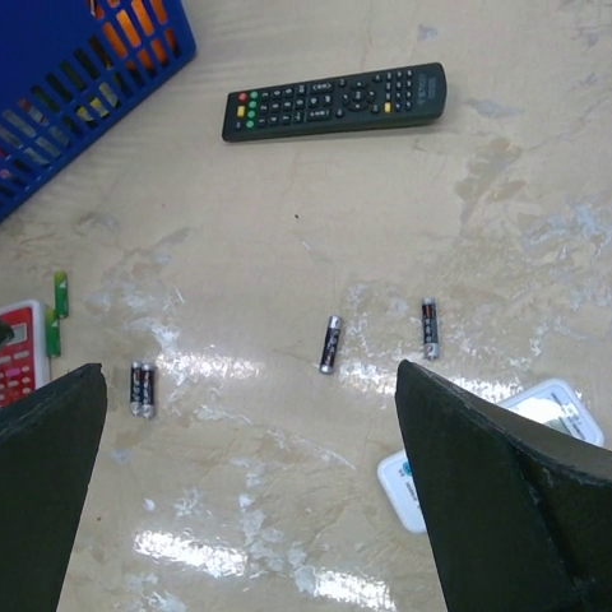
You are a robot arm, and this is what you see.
What does the long black remote measure across? About 4.7 cm.
Measure the long black remote for me, longest side. About 18.2 cm.
distance camera the long black remote About 38.7 cm.
